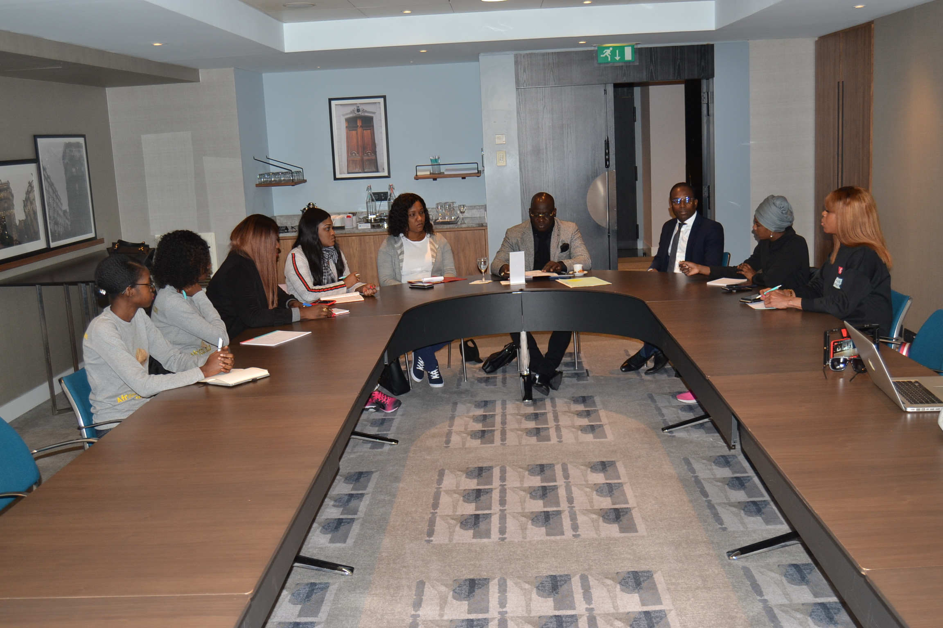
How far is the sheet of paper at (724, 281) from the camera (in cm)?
462.9
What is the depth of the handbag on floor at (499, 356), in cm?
561.3
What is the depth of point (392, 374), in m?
5.113
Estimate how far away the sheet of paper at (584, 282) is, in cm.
490.6
